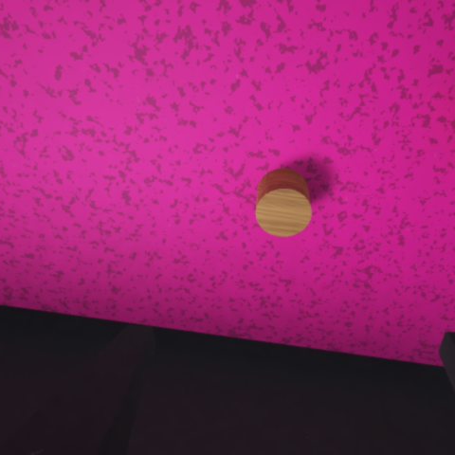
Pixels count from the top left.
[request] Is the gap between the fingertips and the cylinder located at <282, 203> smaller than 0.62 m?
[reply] yes
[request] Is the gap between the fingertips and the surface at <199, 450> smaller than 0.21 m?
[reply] no
